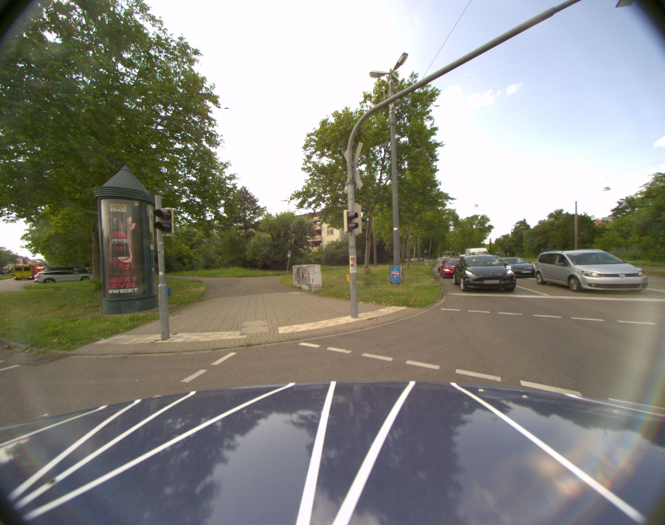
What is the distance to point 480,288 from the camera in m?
9.57

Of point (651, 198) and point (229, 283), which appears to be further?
point (651, 198)

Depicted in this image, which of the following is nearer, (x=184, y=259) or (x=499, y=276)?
(x=499, y=276)

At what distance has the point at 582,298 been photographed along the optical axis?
8.22 m

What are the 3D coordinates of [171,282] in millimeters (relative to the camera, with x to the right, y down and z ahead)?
(-14259, 1535, 20482)

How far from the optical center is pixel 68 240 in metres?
29.7

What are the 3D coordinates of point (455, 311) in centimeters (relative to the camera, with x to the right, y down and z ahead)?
(367, 142, 707)

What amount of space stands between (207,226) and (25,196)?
1114cm

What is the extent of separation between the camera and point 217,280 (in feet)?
76.4

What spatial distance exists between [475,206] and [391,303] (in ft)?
93.4

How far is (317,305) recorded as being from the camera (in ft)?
30.2

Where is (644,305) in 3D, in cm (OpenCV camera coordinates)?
(913, 118, 686)

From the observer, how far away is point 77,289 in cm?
1616

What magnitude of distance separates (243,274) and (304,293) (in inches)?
624

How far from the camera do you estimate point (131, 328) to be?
6636 millimetres

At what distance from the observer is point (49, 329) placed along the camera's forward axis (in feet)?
21.1

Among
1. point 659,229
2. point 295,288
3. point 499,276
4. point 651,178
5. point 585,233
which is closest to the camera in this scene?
point 499,276

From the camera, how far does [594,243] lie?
44.7 meters

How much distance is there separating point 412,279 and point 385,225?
11016 millimetres

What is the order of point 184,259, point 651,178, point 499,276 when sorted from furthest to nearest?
point 184,259, point 651,178, point 499,276

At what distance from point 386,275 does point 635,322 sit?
14.2 m

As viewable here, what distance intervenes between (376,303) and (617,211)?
72.1 metres

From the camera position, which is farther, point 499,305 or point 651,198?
point 651,198
